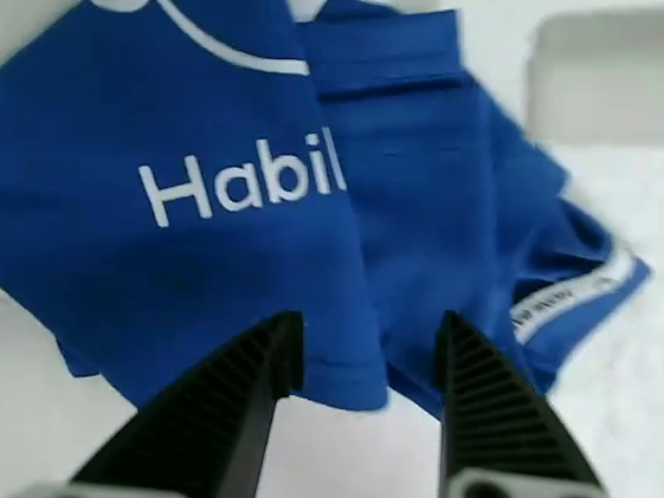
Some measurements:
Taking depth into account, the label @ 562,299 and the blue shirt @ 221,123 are 12.3 cm apart.
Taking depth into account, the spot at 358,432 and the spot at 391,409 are 1.6 cm apart.
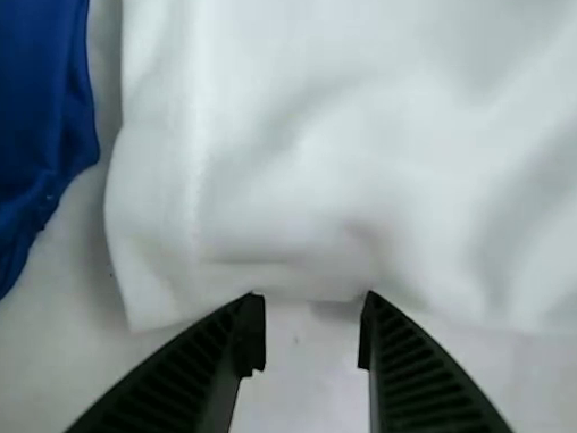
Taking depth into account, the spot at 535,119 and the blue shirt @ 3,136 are 12.6 cm apart.
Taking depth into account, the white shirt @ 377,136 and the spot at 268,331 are 5.8 cm apart.
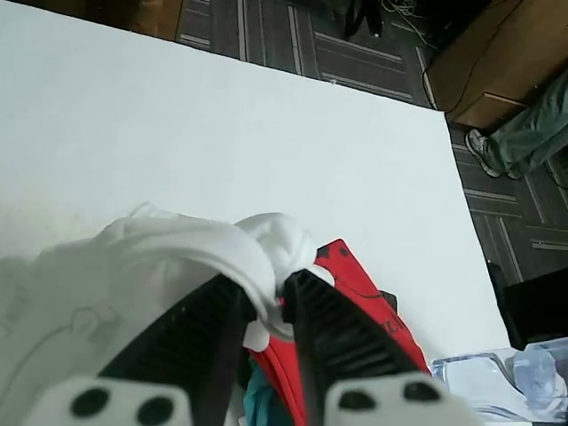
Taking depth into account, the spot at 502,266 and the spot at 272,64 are 119.4 cm apart.
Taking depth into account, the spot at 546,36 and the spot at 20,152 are 162.0 cm apart.
